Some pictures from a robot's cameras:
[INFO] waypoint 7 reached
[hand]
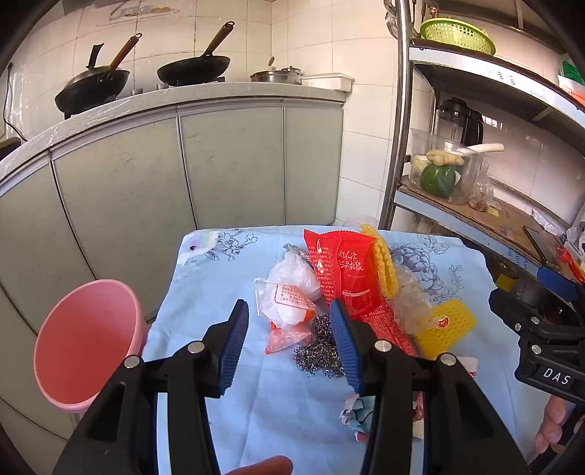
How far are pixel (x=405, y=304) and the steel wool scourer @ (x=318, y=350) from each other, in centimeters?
9.7

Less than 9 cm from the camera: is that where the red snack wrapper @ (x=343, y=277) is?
no

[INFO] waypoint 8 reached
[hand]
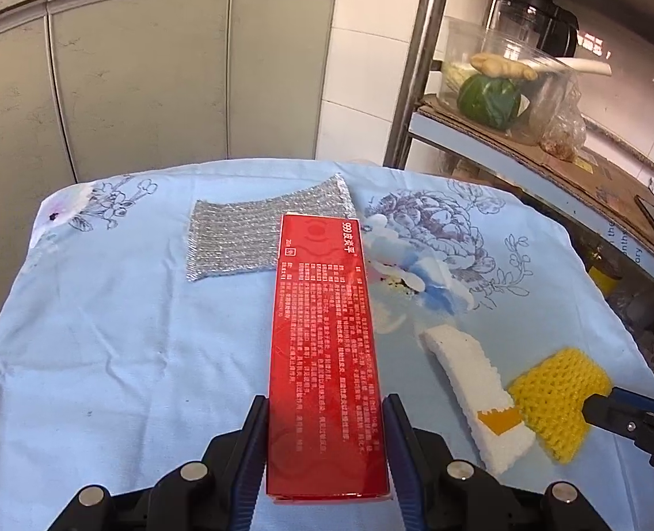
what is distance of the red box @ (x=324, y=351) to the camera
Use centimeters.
13.0

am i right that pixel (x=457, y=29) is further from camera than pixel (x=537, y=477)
yes

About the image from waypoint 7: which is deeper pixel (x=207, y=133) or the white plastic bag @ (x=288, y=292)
pixel (x=207, y=133)

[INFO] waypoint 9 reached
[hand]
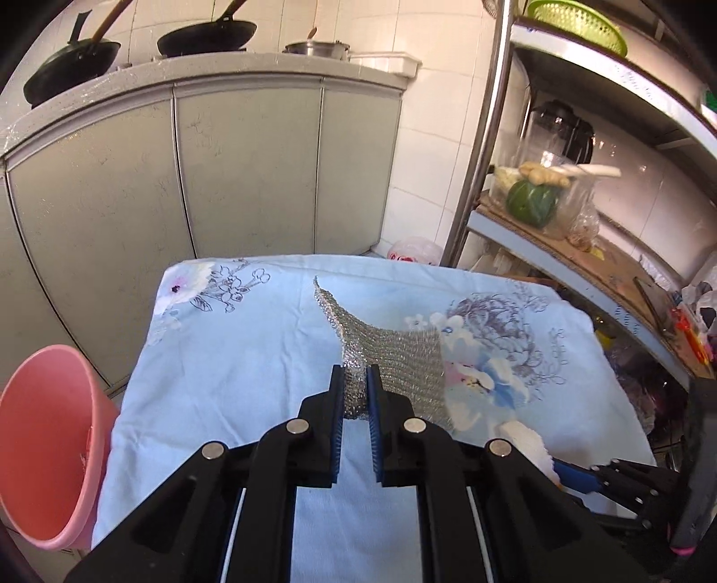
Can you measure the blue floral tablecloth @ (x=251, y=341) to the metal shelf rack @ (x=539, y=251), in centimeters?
47.3

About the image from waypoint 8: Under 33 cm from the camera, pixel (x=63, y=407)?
yes

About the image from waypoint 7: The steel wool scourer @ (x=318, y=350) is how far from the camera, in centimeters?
18.4

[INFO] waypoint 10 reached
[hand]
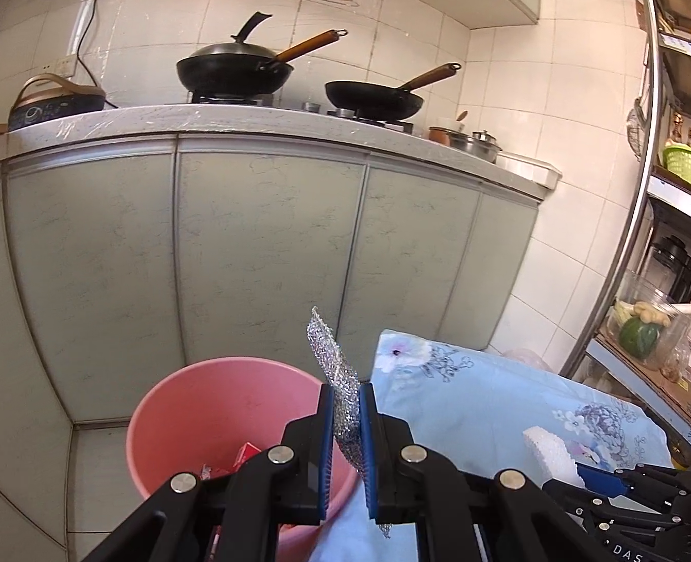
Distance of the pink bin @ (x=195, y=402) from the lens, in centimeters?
32.5

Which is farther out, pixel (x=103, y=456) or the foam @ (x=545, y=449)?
pixel (x=103, y=456)

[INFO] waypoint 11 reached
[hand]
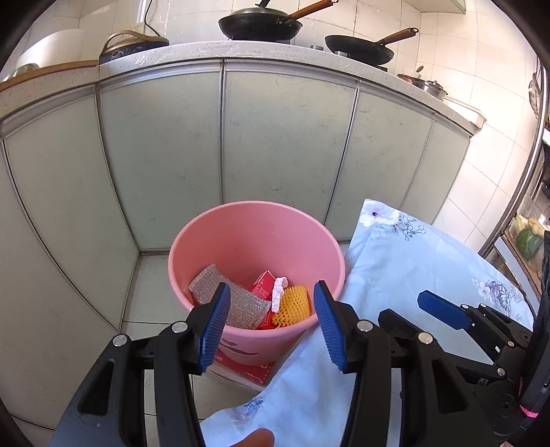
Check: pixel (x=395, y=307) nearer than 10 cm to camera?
no

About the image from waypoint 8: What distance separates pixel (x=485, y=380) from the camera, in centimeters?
17.9

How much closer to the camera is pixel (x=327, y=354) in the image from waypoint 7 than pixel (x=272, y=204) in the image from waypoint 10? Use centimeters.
43.3

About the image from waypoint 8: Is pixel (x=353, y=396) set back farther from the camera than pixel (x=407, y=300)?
no

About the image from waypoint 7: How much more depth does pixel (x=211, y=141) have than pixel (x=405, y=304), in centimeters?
41.8

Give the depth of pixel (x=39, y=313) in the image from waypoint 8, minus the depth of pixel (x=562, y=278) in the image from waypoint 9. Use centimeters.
-20.7

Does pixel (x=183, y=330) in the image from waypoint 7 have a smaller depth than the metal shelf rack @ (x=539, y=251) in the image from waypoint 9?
yes

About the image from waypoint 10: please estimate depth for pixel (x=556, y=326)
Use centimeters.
100.2

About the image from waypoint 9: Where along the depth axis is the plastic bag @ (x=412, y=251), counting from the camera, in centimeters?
96.0

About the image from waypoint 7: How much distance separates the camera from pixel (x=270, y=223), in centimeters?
96.3

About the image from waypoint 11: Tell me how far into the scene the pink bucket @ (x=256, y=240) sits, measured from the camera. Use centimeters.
38.3

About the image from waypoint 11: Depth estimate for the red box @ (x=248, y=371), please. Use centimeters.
34.5

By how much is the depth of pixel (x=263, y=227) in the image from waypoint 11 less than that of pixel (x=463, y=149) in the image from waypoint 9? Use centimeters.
40.5

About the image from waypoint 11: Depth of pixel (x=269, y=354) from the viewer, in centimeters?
27.3

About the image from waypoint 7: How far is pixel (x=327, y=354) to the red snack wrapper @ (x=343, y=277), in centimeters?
7.4

